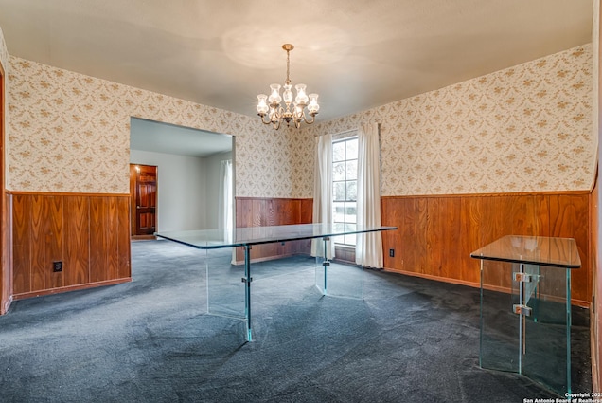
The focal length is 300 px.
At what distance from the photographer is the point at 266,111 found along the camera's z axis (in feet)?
9.17

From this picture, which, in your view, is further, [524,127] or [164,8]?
[524,127]

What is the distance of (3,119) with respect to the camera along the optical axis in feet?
8.56

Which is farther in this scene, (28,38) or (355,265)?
(355,265)

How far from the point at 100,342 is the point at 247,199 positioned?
305 cm

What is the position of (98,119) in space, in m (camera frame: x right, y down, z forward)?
(-2.37, -0.95, 3.53)

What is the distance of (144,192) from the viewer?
8.34m

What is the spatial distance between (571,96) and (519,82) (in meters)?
0.48

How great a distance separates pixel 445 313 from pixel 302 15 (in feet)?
8.96

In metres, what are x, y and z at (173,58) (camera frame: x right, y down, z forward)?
(-1.25, -1.41, 2.96)

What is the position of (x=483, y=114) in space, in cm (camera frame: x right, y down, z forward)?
(209, -100, 344)

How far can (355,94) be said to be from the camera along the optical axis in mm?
3949

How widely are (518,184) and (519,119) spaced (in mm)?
681

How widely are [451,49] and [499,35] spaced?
1.25 feet

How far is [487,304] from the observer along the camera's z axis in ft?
8.56

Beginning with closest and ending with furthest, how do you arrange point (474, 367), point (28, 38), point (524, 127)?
1. point (474, 367)
2. point (28, 38)
3. point (524, 127)

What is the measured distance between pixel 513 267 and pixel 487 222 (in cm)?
176

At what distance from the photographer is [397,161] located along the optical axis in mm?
4258

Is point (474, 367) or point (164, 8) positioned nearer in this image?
point (474, 367)

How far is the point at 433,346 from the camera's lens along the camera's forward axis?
6.67ft

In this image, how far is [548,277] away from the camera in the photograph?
82.0 inches

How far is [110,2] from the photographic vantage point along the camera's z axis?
2141 millimetres

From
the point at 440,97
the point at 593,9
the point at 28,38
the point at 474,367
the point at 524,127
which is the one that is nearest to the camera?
the point at 474,367
